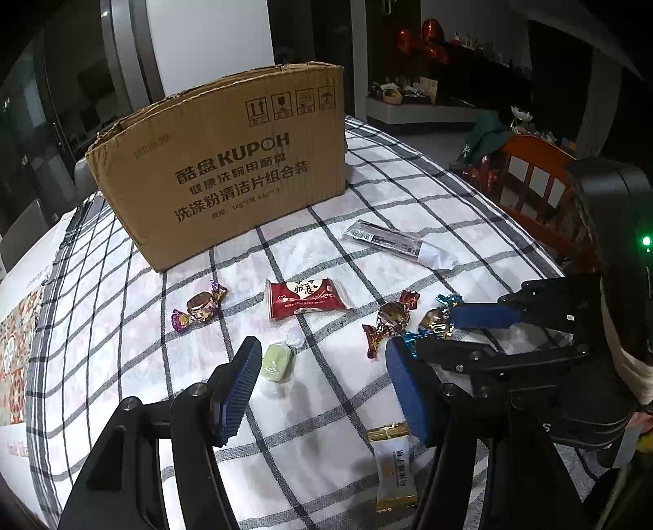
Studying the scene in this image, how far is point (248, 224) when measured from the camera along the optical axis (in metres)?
0.245

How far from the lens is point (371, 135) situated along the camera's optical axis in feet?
1.325

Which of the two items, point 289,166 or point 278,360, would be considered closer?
point 278,360

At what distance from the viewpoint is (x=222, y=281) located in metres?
0.215

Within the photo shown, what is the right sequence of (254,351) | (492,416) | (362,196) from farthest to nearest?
1. (362,196)
2. (254,351)
3. (492,416)

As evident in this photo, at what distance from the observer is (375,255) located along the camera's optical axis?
0.726ft

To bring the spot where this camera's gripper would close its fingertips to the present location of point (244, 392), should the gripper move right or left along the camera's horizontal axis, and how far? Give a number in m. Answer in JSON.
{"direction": "left", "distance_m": 0.032}

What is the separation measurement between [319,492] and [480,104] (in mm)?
3607

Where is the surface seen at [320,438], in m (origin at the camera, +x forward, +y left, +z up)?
(0.133, 0.002, -0.100)

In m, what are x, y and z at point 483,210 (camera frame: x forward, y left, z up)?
(0.256, -0.196, 0.082)

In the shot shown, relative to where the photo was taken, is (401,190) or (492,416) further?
(401,190)

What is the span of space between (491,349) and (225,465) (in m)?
0.177

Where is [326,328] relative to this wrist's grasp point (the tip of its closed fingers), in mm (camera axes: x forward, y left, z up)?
(51, -2, -3)

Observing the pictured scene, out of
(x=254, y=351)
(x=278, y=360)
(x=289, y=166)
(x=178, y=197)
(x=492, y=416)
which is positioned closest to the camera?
(x=492, y=416)

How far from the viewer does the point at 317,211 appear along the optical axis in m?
0.264

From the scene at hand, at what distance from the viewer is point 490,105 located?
2.126 meters

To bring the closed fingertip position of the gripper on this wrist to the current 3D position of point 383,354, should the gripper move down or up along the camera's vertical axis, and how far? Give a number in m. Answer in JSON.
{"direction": "down", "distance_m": 0.019}

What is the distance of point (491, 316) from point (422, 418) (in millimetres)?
111

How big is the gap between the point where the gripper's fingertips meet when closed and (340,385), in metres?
0.045

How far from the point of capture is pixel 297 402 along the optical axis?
14.9 centimetres

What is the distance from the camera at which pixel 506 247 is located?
21.9cm

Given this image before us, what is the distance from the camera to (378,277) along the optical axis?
0.676 ft

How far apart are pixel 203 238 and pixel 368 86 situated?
8.232ft

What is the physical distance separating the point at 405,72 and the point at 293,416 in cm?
282.6

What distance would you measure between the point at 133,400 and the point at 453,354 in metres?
0.155

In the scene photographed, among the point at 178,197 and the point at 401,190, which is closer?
the point at 178,197

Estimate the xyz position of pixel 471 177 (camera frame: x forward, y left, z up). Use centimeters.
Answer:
(40.6, -29.4, 19.8)
